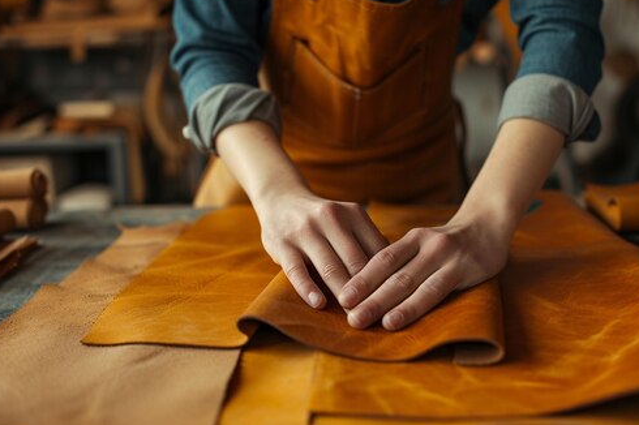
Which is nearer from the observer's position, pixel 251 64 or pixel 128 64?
pixel 251 64

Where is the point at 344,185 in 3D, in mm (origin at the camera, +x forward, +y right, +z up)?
(1582, 57, 59)

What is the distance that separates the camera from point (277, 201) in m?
1.06

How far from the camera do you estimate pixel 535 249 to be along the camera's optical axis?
1123 mm

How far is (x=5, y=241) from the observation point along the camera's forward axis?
4.32 ft

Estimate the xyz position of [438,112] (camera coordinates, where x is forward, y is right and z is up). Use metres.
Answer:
(1.64, 0.28, 0.23)

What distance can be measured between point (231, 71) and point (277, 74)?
218 millimetres

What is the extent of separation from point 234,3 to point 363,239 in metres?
0.65

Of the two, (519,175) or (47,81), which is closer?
(519,175)

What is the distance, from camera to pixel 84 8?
4090 mm

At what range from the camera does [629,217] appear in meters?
1.28

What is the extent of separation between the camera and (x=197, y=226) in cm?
131

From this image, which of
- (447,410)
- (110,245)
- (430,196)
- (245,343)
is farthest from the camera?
(430,196)

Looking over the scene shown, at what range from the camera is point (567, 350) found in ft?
2.48

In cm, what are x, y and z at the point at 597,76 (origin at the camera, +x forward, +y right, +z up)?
(122, 49, 24)

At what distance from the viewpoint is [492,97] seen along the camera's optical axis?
5115 mm

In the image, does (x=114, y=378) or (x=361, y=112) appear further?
(x=361, y=112)

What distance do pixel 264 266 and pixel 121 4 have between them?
3453 mm

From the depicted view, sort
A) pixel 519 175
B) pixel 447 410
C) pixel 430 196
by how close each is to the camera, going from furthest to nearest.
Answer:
pixel 430 196 > pixel 519 175 > pixel 447 410

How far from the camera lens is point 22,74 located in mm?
4616

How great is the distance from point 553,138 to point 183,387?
73 cm

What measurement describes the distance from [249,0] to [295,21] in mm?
96

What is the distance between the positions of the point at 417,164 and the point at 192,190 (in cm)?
327
